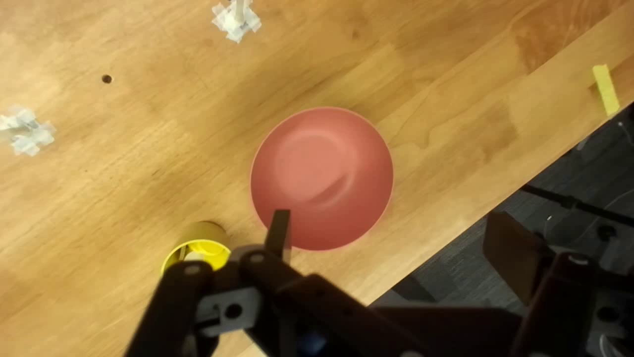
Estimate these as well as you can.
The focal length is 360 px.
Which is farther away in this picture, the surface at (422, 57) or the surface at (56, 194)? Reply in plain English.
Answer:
When the surface at (422, 57) and the surface at (56, 194) are compared by camera distance, the farther is the surface at (422, 57).
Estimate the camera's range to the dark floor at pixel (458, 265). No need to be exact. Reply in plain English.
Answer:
Measured from the camera, the dark floor at pixel (458, 265) is 153 cm away.
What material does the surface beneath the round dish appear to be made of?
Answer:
Light brown wood
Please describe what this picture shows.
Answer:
A reddish-pink bowl and a yellow cup rest on a wooden surface with pieces of tape attached, seen from above with dark gripper parts in the foreground and a dark floor beyond the edge.
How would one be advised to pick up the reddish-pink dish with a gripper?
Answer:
It should be grasped gently by its rim, with one finger inside and one outside, and kept level while lifted.
